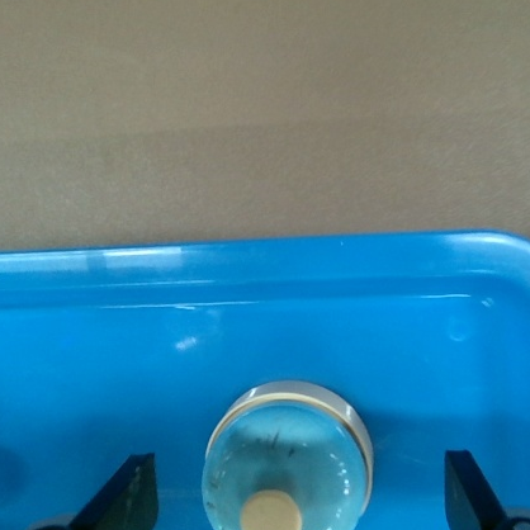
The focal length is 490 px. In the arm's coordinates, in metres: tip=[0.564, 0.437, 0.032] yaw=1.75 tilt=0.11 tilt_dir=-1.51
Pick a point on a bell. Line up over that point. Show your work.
Bell: pixel (287, 472)
Where the gripper would land: (300, 460)
Gap right in the image ≈ -0.004 m
Gap up in the image ≈ -0.001 m
Image right, in the arm's axes = (cos(yaw), sin(yaw)) = (cos(1.75), sin(1.75)) = (-0.178, 0.984)
Image up, in the arm's axes = (-sin(yaw), cos(yaw)) = (-0.984, -0.178)
Move = gap right × image right + gap up × image up = -0.004 × (-0.178, 0.984) + (-0.001) × (-0.984, -0.178) = (0.002, -0.004) m
Target = tip + move = (0.564, 0.437) + (0.002, -0.004) = (0.566, 0.433) m
Distance to move = √(0.002² + (-0.004)²) = 0.004 m
Lined up before the move (within 0.02 m)? 0.004 < 0.02, so yes
